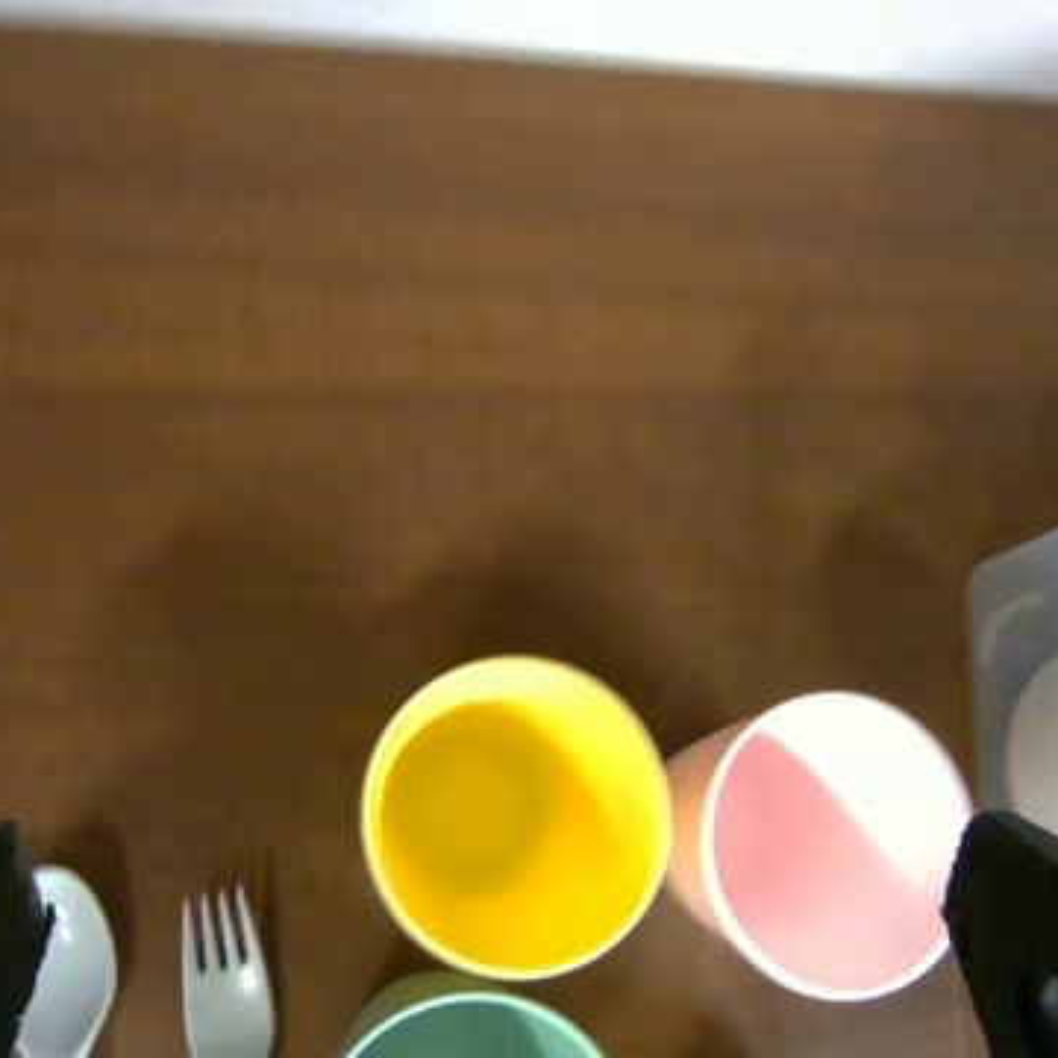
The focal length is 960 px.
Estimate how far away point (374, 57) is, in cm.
38.5
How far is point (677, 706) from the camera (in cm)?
33.7
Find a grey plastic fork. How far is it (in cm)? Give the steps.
Location: (224, 959)
Edge pixels: (183, 972), (265, 972)
Apparent size = 265 - 183 = 82 px
Real size ~ 2.4 cm
Depth = focal length * real size / apparent size = 960 * 2.4 / 82 = 28.1 cm
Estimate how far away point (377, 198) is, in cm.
36.9
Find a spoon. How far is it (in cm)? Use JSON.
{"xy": [74, 985], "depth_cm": 27.7}
